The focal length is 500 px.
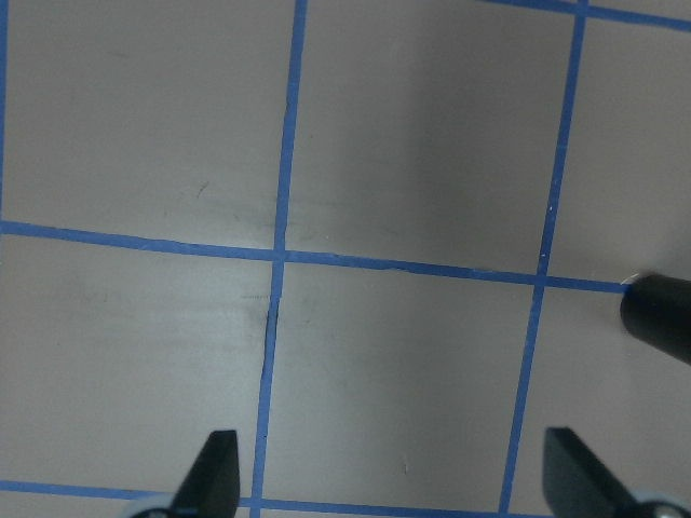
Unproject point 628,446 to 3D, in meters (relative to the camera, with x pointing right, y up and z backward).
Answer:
(0.276, -0.186, -0.492)

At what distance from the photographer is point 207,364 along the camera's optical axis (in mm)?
453

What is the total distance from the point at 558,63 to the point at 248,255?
32.0 centimetres

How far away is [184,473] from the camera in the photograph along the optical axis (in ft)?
1.530

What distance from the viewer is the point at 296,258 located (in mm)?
445

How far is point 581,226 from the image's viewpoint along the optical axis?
45.9cm

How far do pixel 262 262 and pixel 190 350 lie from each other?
103 millimetres

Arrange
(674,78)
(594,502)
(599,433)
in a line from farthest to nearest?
1. (599,433)
2. (674,78)
3. (594,502)

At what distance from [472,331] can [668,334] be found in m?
0.158

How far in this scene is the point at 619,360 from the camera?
480mm

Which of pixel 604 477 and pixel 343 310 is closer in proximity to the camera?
pixel 604 477

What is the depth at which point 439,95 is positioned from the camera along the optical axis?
434mm

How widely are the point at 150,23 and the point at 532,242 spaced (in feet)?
1.247

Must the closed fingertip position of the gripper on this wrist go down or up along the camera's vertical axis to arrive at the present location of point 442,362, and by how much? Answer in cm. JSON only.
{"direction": "down", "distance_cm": 3.9}

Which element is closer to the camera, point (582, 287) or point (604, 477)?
point (604, 477)

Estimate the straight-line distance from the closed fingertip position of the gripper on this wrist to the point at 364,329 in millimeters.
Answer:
298

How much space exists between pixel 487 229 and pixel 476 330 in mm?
95

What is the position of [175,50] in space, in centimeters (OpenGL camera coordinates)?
(-14.5, 17.3, -41.5)

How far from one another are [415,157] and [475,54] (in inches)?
3.98

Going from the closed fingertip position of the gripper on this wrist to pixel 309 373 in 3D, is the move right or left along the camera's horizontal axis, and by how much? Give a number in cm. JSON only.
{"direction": "left", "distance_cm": 5.0}

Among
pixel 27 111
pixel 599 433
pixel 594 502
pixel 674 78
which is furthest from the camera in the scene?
pixel 599 433

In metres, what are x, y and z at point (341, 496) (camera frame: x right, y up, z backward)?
(-0.008, -0.230, -0.480)

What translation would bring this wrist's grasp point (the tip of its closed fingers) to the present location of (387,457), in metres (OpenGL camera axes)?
(0.023, -0.132, -0.316)

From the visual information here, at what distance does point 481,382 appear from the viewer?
0.473 m

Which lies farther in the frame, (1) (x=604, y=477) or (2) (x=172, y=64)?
(2) (x=172, y=64)

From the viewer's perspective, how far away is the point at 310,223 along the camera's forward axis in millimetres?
442

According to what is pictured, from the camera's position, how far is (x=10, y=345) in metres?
0.440
